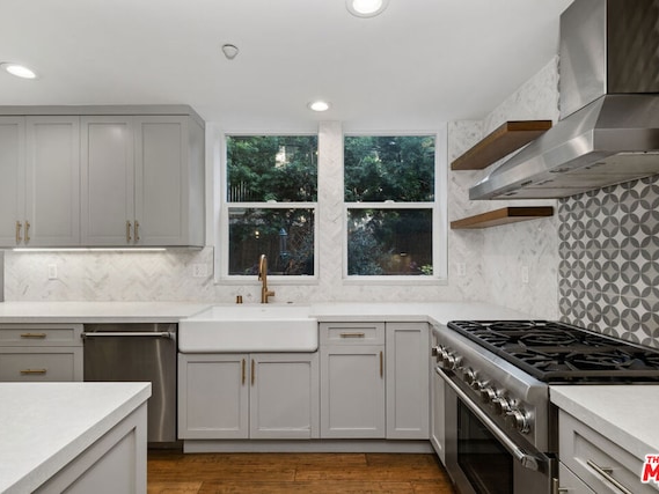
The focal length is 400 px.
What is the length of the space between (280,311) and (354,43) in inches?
74.5

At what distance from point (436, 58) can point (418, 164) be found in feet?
4.19

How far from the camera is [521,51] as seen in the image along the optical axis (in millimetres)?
2142

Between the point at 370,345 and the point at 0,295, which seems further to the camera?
the point at 0,295

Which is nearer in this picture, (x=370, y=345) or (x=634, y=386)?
(x=634, y=386)

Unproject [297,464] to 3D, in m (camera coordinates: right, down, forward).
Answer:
(-0.20, 1.36, 2.52)

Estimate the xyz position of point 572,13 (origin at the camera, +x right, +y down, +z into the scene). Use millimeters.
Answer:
(1031, -992, 1722)

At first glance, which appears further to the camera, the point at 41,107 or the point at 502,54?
the point at 41,107

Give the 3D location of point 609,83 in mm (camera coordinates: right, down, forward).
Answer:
(1031, -601, 1494)

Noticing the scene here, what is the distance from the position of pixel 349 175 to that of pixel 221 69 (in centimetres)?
141

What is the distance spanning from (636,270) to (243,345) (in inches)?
82.1

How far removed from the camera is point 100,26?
6.25 feet

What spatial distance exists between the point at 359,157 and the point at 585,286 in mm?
1998

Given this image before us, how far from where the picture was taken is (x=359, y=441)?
8.76 ft

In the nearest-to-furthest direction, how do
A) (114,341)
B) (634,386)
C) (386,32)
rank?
(634,386), (386,32), (114,341)

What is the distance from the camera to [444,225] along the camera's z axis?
3.33 metres

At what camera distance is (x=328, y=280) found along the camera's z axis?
328 cm

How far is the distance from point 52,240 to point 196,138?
1278 mm

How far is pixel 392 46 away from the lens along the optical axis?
2090 millimetres

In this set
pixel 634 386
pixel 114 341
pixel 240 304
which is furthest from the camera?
pixel 240 304

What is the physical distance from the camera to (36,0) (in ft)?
5.67

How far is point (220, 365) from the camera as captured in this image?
259 centimetres

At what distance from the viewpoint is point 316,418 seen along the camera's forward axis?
261 centimetres
